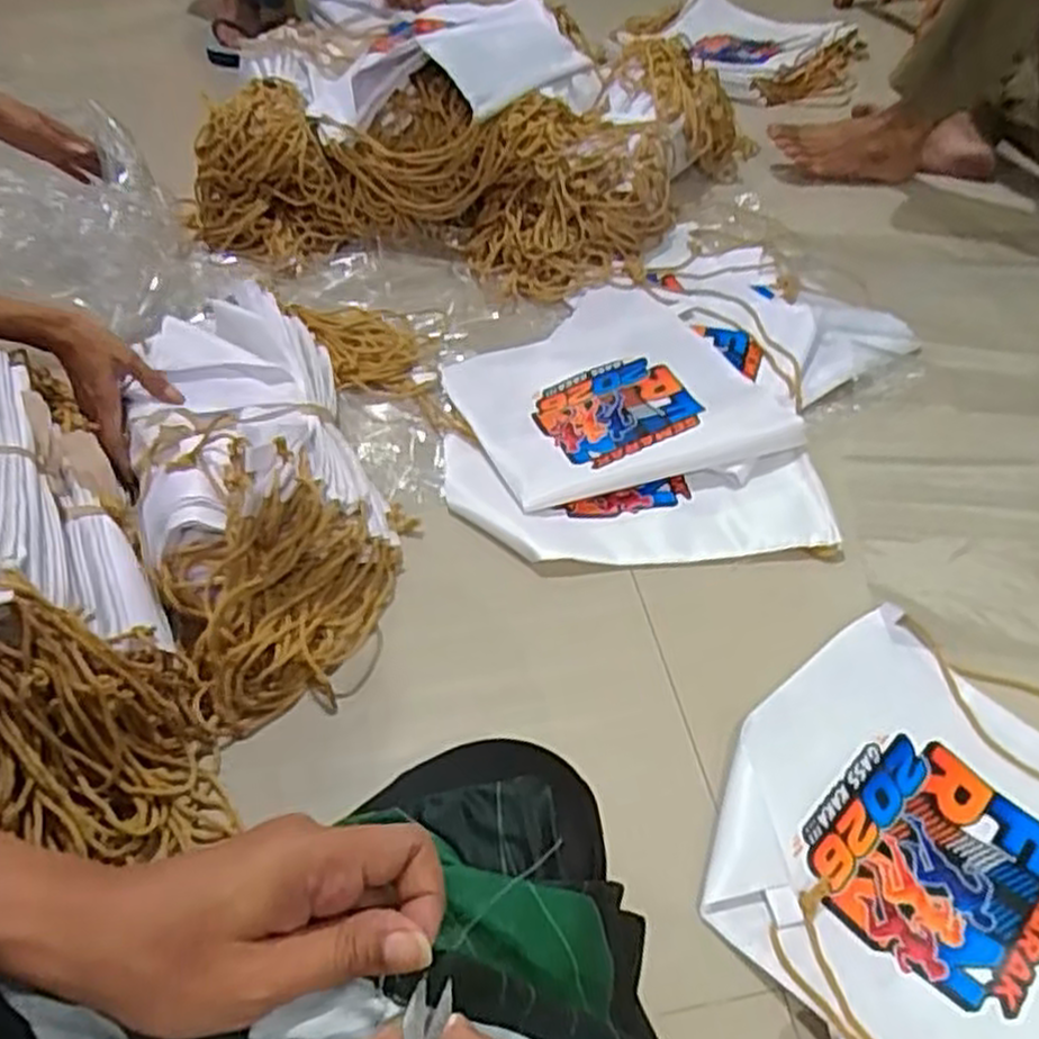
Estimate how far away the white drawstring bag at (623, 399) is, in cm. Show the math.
Edge pixels: (485, 455), (770, 389)
Physical span ≈ 34.6 cm
Span in the image = sqrt((770 - 485)^2 + (455 - 389)^2) = 293 px
Focal length ≈ 860 px
Distance from the camera = focal length * physical span / span in the image = 860 * 34.6 / 293 = 101.6 cm
